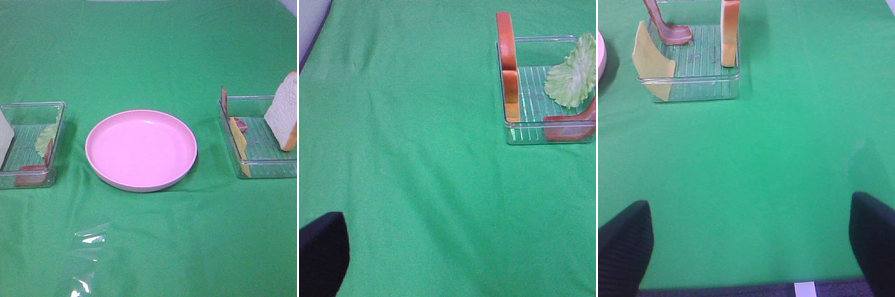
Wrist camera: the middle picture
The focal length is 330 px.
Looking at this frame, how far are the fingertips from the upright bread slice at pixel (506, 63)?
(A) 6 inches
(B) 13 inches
B
